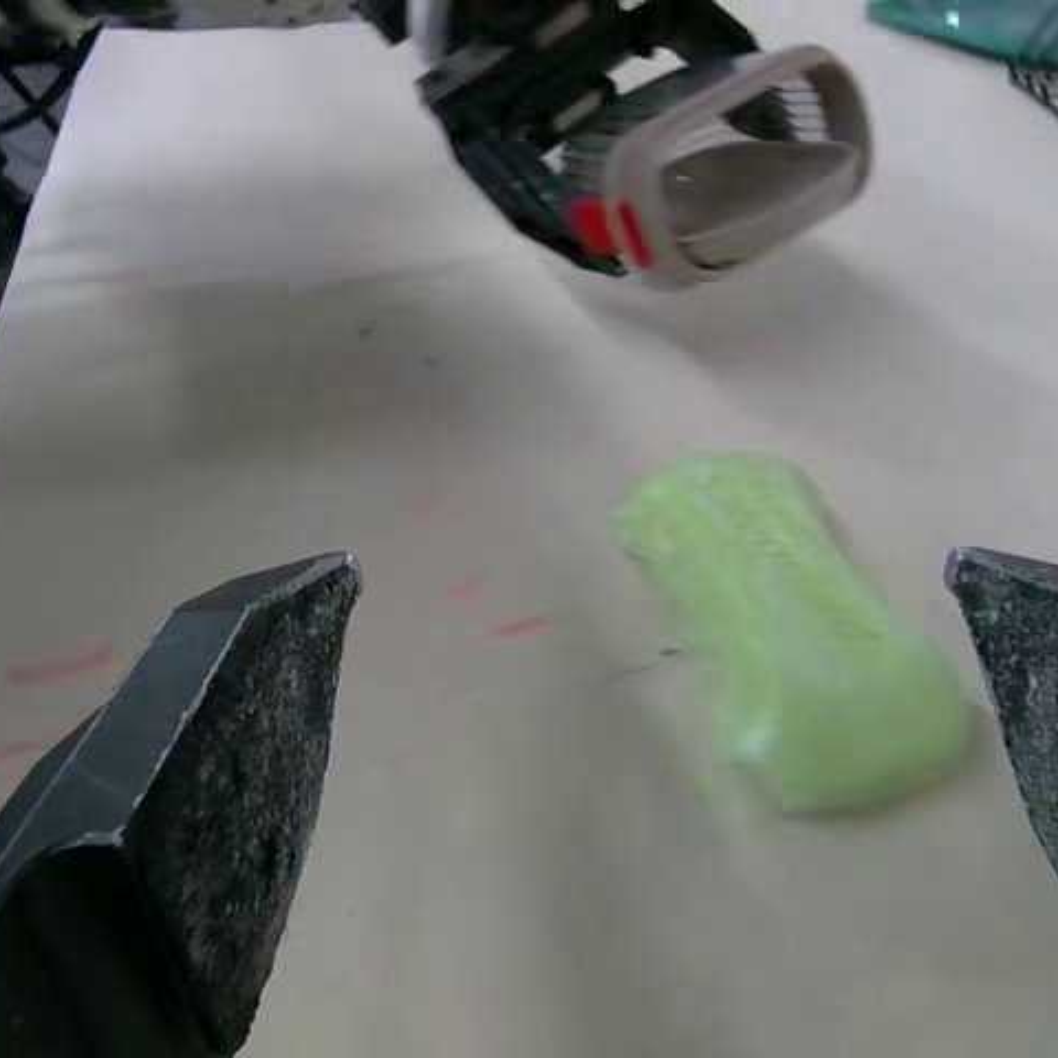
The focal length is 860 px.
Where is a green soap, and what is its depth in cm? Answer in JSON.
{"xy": [843, 706], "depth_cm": 14.7}
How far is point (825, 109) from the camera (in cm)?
22.8
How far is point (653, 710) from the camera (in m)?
0.165
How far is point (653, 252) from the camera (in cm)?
21.9
